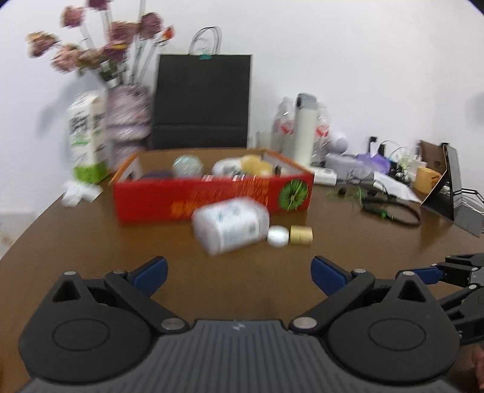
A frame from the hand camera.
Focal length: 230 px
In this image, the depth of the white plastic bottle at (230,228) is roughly 26 cm.
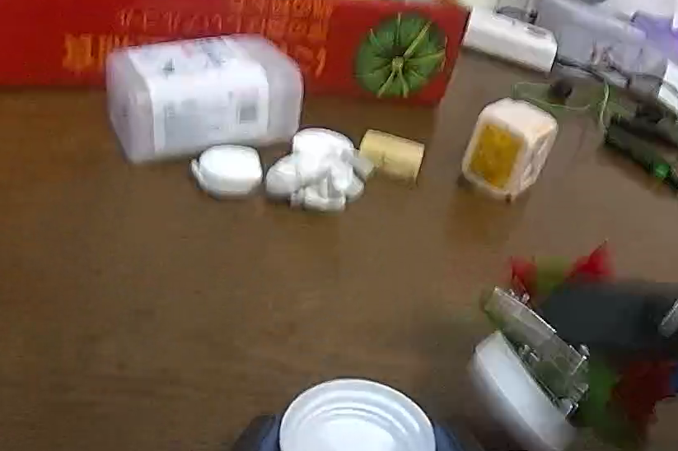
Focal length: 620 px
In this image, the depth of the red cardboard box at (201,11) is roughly 31 cm.
